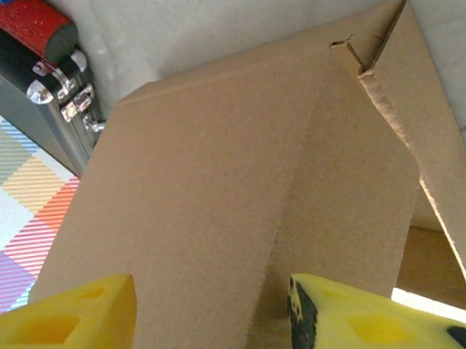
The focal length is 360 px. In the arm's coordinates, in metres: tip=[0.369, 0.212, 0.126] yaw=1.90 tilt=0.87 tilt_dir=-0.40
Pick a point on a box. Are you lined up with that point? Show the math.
Box: pixel (257, 167)
Where the gripper would land, going straight down: (275, 205)
Error right in the image ≈ -0.012 m
Error up in the image ≈ -0.005 m (measured parallel to the ground, though from here the point appears above the landing spot)
Image right, in the arm's axes = (cos(yaw), sin(yaw)) = (cos(1.90), sin(1.90)) = (-0.323, 0.946)
Image up, in the arm's axes = (-sin(yaw), cos(yaw)) = (-0.946, -0.323)
Move = error right × image right + error up × image up = -0.012 × (-0.323, 0.946) + (-0.005) × (-0.946, -0.323) = (0.009, -0.010) m
Goal = tip + move = (0.369, 0.212) + (0.009, -0.010) = (0.378, 0.202) m
Distance to move = √(0.009² + (-0.010)²) = 0.013 m
Lined up (within 0.02 m)? 0.013 < 0.02, so yes
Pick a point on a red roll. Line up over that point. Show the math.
Red roll: pixel (30, 19)
Where the gripper would land, going straight down: (275, 205)
Error right in the image ≈ -0.248 m
Error up in the image ≈ -0.094 m (measured parallel to the ground, though from here the point appears above the landing spot)
Image right, in the arm's axes = (cos(yaw), sin(yaw)) = (cos(1.90), sin(1.90)) = (-0.323, 0.946)
Image up, in the arm's axes = (-sin(yaw), cos(yaw)) = (-0.946, -0.323)
Move = error right × image right + error up × image up = -0.248 × (-0.323, 0.946) + (-0.094) × (-0.946, -0.323) = (0.169, -0.204) m
Goal = tip + move = (0.369, 0.212) + (0.169, -0.204) = (0.538, 0.008) m
Distance to move = √(0.169² + (-0.204)²) = 0.265 m
Lined up before the move (within 0.02 m)? 0.265 ≥ 0.02, so no
